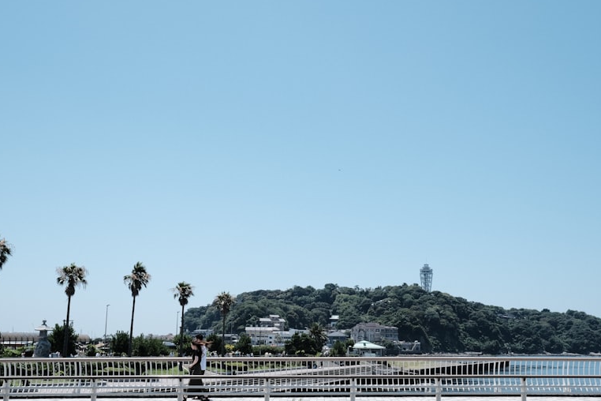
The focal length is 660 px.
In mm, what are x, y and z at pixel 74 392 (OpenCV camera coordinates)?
(-6760, 5765, 20125)

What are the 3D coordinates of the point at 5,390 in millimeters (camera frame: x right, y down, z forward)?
(-6910, 4452, 15818)

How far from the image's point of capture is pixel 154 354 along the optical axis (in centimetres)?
7452

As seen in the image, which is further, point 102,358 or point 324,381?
point 102,358

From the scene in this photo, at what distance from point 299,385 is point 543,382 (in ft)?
63.5

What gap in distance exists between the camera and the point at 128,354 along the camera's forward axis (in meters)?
68.3

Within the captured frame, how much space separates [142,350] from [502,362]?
57.5 meters

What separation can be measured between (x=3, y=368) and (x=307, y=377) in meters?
14.5

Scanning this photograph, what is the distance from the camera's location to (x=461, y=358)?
65.5 ft

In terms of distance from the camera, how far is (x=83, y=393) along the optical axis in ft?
69.6

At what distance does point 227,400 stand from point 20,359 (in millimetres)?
7484

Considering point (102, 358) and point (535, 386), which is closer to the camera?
point (535, 386)

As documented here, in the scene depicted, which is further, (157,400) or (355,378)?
(157,400)

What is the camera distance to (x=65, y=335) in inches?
2501

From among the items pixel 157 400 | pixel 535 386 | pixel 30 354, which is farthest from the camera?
pixel 30 354

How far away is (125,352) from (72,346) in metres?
6.76

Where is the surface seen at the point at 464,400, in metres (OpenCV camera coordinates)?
(4.77, 5.80, 18.87)

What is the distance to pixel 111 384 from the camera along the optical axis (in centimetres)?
2250

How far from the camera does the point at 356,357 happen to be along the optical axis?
19.4m

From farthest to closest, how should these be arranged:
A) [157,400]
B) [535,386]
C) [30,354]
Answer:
[30,354], [157,400], [535,386]

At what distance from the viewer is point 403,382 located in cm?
1916

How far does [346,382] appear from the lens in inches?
916

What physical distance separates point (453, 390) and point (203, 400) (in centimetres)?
776
